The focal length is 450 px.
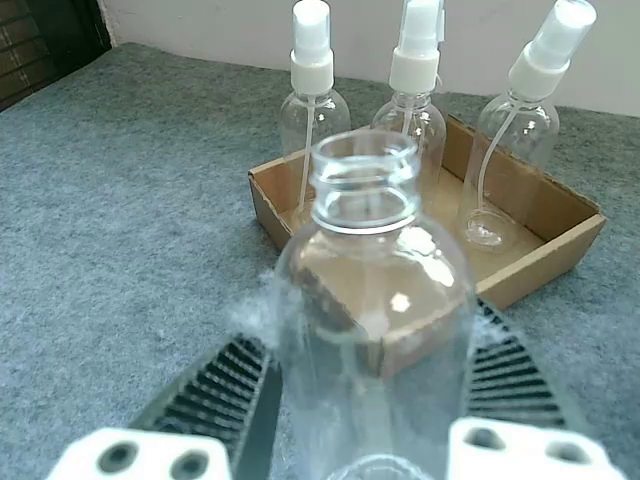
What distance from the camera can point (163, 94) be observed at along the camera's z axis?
461 mm

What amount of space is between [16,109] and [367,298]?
19.73 inches

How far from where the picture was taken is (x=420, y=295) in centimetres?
9.8

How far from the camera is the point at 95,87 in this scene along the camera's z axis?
479 mm

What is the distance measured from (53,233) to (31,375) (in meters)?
0.116

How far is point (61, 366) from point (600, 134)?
0.424 m

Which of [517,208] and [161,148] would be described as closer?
[517,208]

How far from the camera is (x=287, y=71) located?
0.486m

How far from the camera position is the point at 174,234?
0.316m

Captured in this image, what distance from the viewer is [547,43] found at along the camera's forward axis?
0.199 meters

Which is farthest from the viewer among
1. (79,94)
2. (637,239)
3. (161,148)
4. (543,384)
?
(79,94)

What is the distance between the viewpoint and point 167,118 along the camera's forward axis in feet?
1.402

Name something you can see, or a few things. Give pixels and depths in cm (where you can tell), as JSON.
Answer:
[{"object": "cardboard box", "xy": [540, 271], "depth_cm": 24.5}, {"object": "uncapped clear bottle", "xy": [370, 331]}]

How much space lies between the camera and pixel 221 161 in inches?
14.77

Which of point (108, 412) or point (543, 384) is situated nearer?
point (543, 384)

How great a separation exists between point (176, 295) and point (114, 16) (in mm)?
416

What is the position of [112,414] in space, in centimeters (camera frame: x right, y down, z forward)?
(-10.3, 8.8, 22.6)

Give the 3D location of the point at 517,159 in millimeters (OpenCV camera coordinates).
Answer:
(104, -42, 238)
